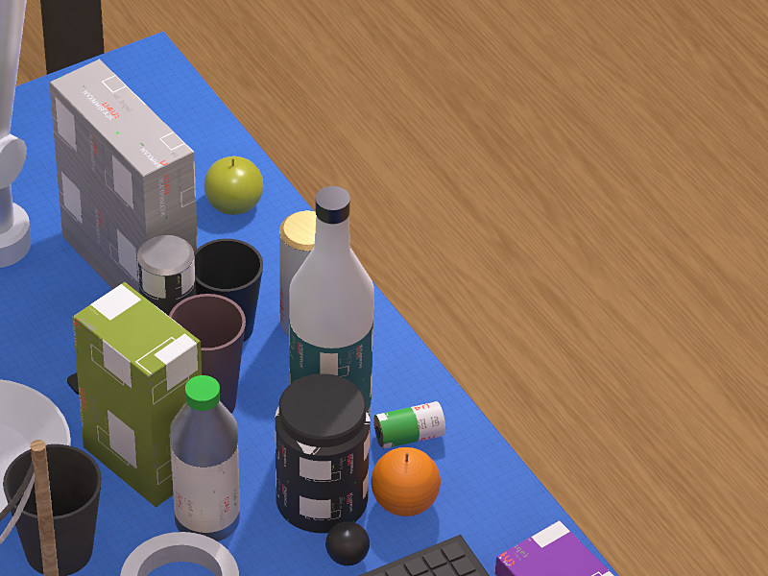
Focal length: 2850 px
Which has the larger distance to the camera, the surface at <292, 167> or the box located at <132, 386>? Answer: surface at <292, 167>
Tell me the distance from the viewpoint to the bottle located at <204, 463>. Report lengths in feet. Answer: 8.2
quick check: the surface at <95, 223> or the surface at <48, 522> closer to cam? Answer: surface at <48, 522>
